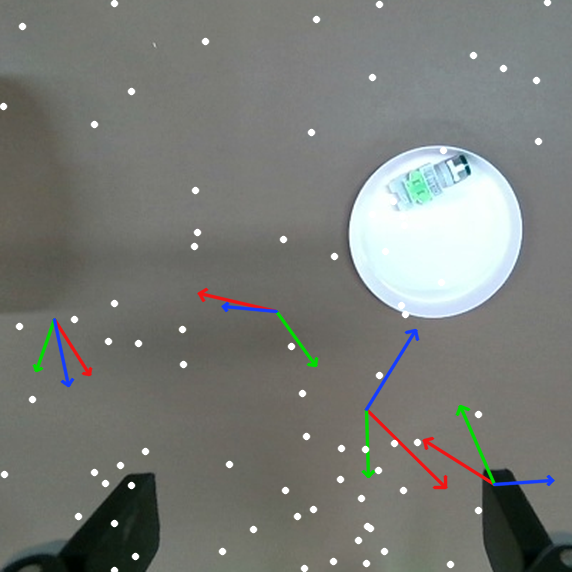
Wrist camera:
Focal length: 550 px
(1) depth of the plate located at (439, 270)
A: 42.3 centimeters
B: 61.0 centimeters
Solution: B
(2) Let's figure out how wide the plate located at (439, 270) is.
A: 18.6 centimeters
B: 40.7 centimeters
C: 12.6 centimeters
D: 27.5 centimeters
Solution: A
